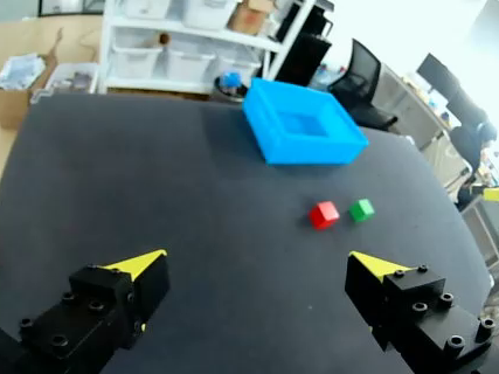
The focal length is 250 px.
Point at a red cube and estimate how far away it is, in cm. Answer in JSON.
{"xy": [323, 214], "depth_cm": 35.6}
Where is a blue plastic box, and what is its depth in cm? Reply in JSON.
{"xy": [302, 126], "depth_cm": 55.0}
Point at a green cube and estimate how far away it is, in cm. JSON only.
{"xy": [361, 210], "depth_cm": 40.6}
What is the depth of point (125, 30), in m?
1.211
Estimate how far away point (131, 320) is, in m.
0.063
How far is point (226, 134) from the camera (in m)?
0.430
